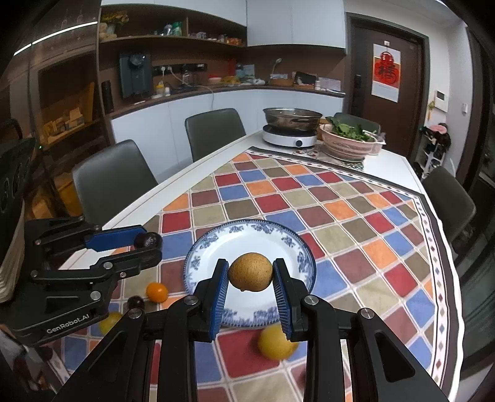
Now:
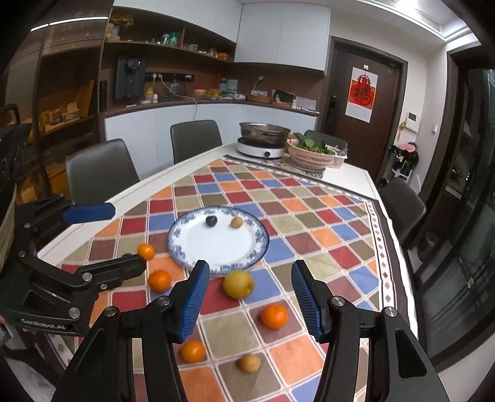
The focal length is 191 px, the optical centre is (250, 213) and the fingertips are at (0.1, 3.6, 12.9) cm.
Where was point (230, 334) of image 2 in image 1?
[266, 400]
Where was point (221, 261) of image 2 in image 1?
[255, 303]
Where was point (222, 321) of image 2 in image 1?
[257, 385]
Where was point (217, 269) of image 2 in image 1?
[250, 319]
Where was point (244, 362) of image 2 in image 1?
out of view
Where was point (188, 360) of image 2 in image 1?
out of view
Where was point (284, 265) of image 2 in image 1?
[335, 302]
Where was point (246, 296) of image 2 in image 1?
[288, 357]
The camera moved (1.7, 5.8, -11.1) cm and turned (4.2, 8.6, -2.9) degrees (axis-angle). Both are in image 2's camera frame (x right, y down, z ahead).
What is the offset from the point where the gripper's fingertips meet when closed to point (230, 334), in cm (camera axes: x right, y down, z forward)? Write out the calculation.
In image 1: (266, 400)
Lens distortion: too large to triangulate
Estimated depth ≈ 24.0 cm
Right of the camera ≈ -2.9 cm
Down from the camera ≈ 18.0 cm
Offset = (right, down, depth) - fingertips = (-2.9, 18.0, 24.0) - (0.1, 3.6, 12.9) = (-3.0, 14.4, 11.1) cm
Is that point where the fingertips would close? no
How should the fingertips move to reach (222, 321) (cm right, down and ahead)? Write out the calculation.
In image 1: (257, 385)
Lens distortion: too large to triangulate
Estimated depth ≈ 25.7 cm
Right of the camera ≈ -4.3 cm
Down from the camera ≈ 16.6 cm
Offset = (right, down, depth) - fingertips = (-4.3, 16.6, 25.7) - (0.1, 3.6, 12.9) = (-4.4, 13.0, 12.8) cm
Is that point where the fingertips would close? no
